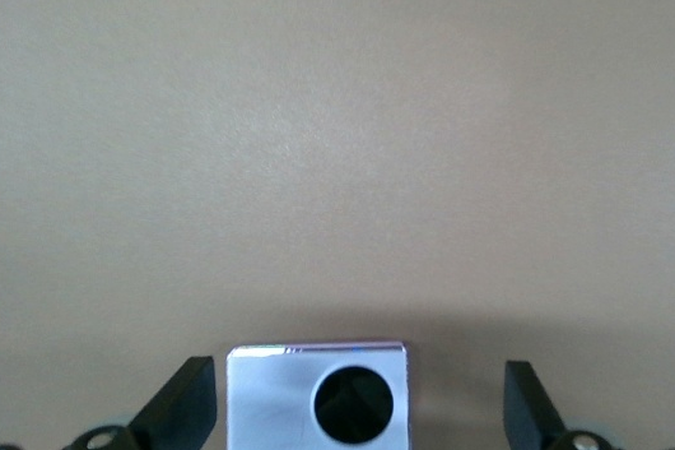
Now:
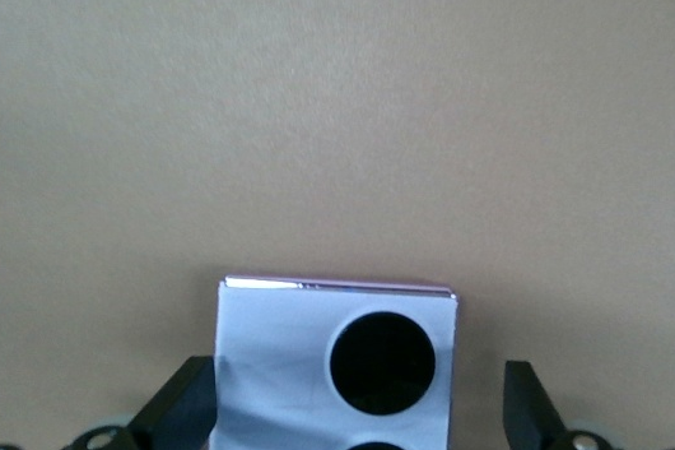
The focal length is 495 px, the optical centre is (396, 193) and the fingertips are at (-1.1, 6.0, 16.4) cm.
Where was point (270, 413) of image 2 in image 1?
out of view
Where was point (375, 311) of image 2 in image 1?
[345, 366]
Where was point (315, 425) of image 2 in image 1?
out of view
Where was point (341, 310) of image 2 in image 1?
[320, 367]
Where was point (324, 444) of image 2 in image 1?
out of view
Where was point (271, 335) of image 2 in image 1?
[269, 390]
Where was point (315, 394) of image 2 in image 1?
[305, 433]
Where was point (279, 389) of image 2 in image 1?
[277, 431]
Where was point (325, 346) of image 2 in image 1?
[309, 394]
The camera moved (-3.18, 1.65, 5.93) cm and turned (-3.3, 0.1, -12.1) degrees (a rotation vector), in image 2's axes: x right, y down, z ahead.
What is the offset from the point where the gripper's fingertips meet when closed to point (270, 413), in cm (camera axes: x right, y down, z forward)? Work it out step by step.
Same point in image 1: out of view, so can't triangulate
Estimated depth ≈ 15.0 cm
Right of the camera = (x − centre x) × depth / focal length = (270 − 396) × 15.0 / 495 = -3.8 cm
Down from the camera = (y − centre y) × depth / focal length = (413 − 193) × 15.0 / 495 = 6.7 cm
Offset = (right, down, depth) − fingertips = (-3.8, 6.7, 15.0) − (-1.1, 6.0, 16.4) = (-2.7, 0.7, -1.4) cm
Is that point where the fingertips would close? maybe
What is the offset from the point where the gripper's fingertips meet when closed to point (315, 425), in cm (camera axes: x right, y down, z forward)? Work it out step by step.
Same point in image 1: out of view, so can't triangulate
Estimated depth ≈ 15.1 cm
Right of the camera = (x − centre x) × depth / focal length = (315 − 396) × 15.1 / 495 = -2.5 cm
Down from the camera = (y − centre y) × depth / focal length = (425 − 193) × 15.1 / 495 = 7.1 cm
Offset = (right, down, depth) − fingertips = (-2.5, 7.1, 15.1) − (-1.1, 6.0, 16.4) = (-1.4, 1.1, -1.3) cm
Is that point where the fingertips would close? yes
